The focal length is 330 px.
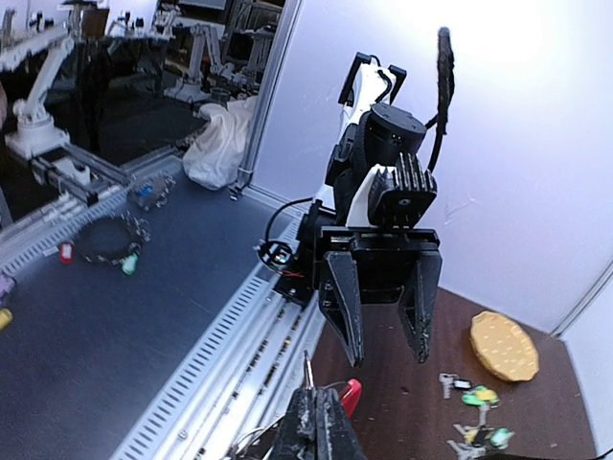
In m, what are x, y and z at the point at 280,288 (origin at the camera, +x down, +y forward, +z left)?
(0.110, 0.569, 0.055)

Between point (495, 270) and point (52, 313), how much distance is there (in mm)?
949

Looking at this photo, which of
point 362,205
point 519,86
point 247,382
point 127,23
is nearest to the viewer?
point 362,205

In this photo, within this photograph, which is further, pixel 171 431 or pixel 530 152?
pixel 530 152

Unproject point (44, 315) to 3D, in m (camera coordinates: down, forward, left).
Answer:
(0.131, 0.355, 0.393)

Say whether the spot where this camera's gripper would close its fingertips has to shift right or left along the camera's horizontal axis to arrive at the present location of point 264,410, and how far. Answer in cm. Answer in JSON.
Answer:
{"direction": "left", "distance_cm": 6.3}

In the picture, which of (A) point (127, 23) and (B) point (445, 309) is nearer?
(B) point (445, 309)

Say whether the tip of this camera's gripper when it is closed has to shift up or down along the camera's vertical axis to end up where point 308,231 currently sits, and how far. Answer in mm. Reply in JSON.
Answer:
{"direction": "up", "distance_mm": 48}

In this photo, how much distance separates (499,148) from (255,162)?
58.5cm

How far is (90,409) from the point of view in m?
0.29

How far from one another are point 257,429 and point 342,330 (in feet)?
0.78

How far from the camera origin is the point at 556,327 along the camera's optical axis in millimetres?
758

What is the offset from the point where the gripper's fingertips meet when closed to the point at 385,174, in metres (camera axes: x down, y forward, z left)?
(-0.084, 0.088, -0.041)

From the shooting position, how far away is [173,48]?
135.20 inches

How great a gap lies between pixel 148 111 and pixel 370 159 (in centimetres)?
353.3

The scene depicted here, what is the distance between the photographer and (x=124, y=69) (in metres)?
3.20

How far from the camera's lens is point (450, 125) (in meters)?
0.64

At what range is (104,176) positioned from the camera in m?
0.67

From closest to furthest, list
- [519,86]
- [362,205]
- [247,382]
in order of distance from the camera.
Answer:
[362,205] < [247,382] < [519,86]

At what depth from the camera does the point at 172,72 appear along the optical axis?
3.61 m

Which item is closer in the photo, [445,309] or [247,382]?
[247,382]

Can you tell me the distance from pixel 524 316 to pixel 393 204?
86.3cm

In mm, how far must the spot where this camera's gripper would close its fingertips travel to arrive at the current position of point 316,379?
392

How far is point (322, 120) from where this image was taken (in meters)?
0.71

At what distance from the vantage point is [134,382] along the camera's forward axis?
1.130 ft

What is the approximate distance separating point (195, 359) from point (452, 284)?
0.67m

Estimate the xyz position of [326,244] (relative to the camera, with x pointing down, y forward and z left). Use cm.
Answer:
(1.3, 24.8, -1.1)
